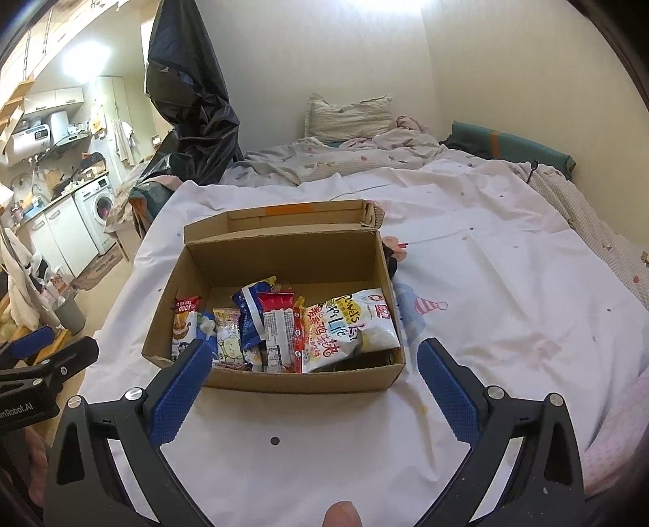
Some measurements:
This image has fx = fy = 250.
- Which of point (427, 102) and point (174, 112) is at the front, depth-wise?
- point (174, 112)
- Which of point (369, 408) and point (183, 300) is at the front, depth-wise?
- point (369, 408)
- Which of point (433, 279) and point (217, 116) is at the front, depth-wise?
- point (433, 279)
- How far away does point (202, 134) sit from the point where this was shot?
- about 871 millimeters
